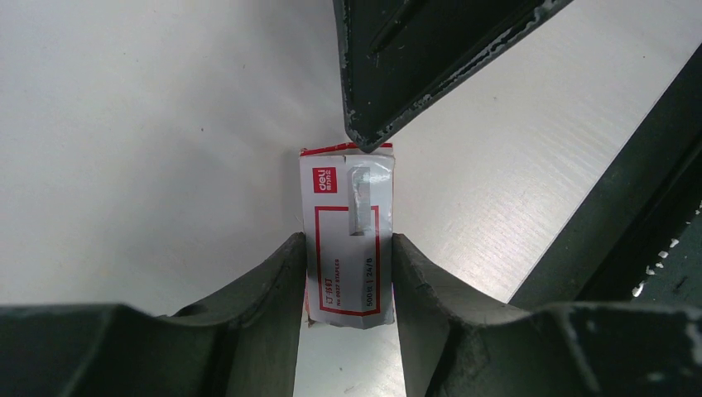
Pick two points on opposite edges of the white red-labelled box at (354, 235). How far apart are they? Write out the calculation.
True size ≈ 3.3 cm
Endpoints: (306, 235), (390, 236)
Apparent size = √((390 - 306)² + (236 - 235)²) = 84 px
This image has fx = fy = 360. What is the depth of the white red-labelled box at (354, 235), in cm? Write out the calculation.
Depth = focal length · true size / apparent size = 360 · 3.3 / 84 = 14.1 cm
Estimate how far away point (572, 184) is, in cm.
16.2
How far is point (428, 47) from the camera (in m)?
0.098
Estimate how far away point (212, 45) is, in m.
0.168
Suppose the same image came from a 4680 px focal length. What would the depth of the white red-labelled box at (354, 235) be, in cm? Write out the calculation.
Depth = focal length · true size / apparent size = 4680 · 3.3 / 84 = 183.9 cm
